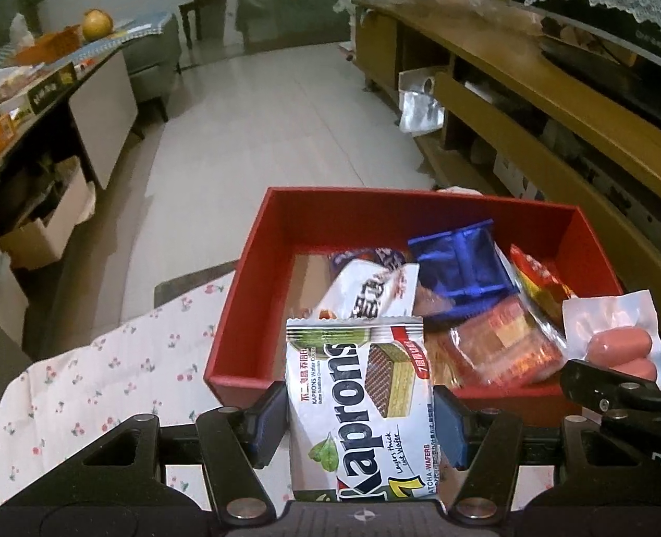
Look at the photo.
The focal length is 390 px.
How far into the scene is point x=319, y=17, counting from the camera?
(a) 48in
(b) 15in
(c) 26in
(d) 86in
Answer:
d
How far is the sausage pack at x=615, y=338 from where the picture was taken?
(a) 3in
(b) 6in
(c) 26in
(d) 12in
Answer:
b
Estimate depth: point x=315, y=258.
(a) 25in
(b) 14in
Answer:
b
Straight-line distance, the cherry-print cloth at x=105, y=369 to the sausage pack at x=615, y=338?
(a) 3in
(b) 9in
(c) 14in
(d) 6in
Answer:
c
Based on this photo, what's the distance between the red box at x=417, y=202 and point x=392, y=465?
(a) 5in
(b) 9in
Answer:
b
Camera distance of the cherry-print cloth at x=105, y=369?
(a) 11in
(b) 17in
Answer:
a
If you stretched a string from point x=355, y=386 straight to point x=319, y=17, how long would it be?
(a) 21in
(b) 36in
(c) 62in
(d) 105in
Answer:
d
